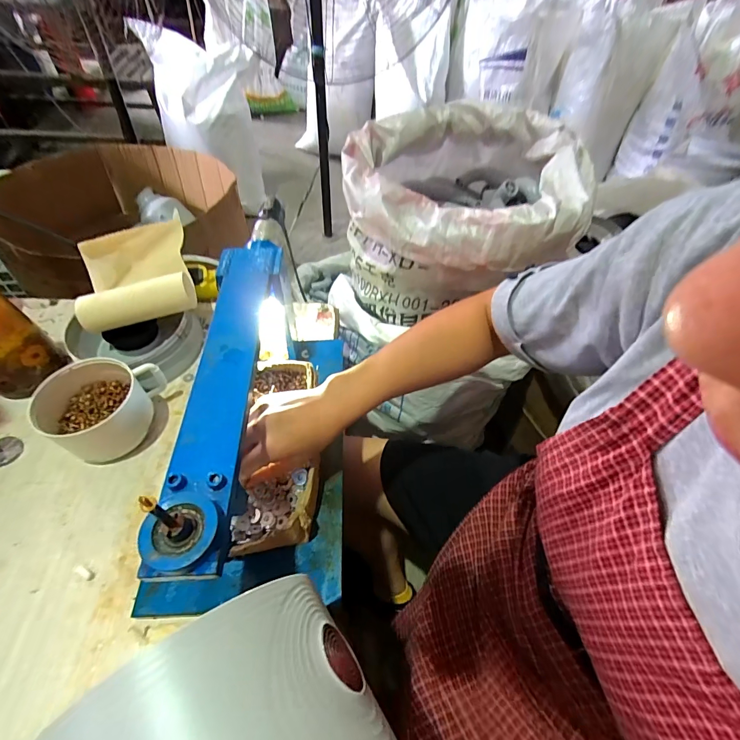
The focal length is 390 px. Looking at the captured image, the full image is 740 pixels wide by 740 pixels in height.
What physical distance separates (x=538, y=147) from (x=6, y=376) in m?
0.86

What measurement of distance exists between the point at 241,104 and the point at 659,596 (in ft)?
7.23

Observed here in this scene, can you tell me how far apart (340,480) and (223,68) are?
71.20 inches

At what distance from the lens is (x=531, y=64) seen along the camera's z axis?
1887 mm

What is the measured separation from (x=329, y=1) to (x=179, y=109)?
105.0 centimetres

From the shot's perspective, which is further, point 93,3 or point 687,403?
point 93,3

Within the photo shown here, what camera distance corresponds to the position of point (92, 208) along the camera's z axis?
4.326 ft

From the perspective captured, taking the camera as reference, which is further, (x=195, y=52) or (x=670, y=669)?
(x=195, y=52)

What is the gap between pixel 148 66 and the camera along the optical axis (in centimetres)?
164.2

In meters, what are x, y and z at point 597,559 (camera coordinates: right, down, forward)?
(0.156, 0.129, 0.266)

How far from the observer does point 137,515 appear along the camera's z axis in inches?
17.54

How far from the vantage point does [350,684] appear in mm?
217

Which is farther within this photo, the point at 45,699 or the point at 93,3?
the point at 93,3

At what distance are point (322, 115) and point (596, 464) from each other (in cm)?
165.3

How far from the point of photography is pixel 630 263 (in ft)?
0.85

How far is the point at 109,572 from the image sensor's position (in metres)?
0.41

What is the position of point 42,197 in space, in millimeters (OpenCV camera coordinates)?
(-1000, -528, 1193)

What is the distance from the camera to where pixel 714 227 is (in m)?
0.21

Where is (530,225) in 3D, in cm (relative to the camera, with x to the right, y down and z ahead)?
(19.4, -17.5, 47.3)

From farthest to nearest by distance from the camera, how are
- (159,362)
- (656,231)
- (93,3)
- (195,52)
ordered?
(195,52), (93,3), (159,362), (656,231)

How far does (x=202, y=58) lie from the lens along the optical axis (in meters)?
1.62

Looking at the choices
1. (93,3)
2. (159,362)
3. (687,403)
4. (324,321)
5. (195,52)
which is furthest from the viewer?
(195,52)

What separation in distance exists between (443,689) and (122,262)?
695 mm
